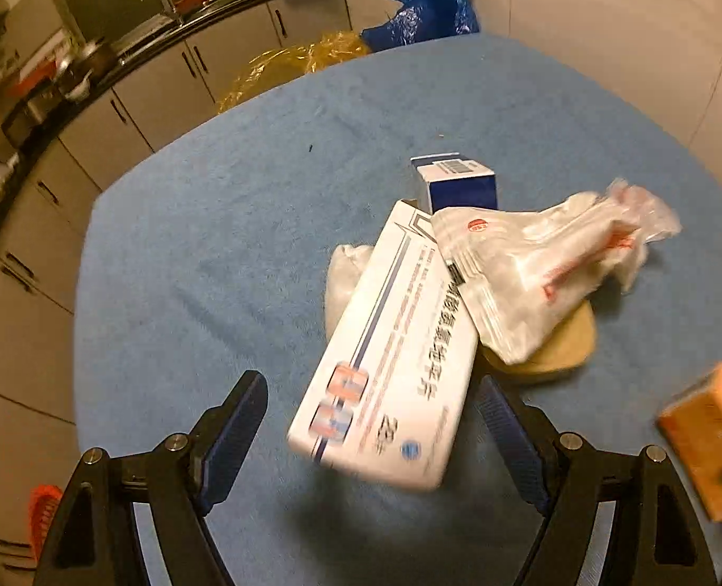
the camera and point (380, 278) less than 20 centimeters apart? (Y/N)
Y
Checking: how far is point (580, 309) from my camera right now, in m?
Approximately 0.133 meters.
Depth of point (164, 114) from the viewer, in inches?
Depth: 42.4 inches.
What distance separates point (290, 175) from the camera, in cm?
Approximately 26.0 centimeters.
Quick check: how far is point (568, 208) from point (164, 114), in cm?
About 155.5 centimeters, straight-line.
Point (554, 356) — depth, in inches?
Close to 5.0 inches.
